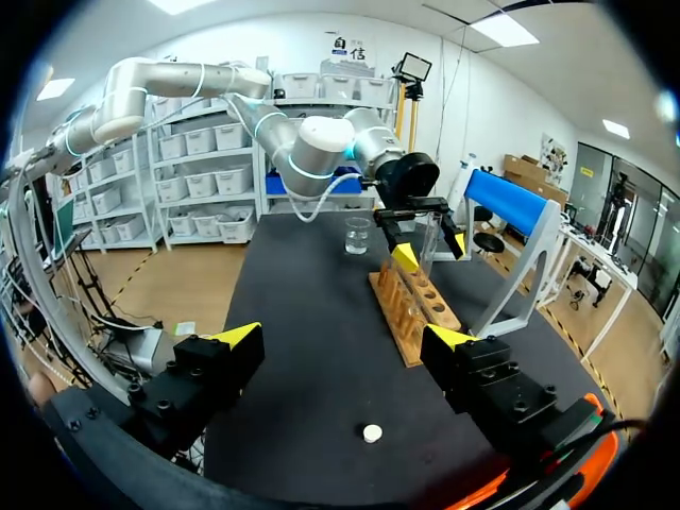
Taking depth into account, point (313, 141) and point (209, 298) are 1.54 m apart.
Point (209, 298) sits 1.43 m from the camera.
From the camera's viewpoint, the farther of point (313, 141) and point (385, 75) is point (385, 75).
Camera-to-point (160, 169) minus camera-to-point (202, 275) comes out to 0.25 m.
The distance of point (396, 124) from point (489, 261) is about 1.72 m.
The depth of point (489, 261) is 2.11 m.
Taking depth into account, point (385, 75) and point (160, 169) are 2.83 m apart.
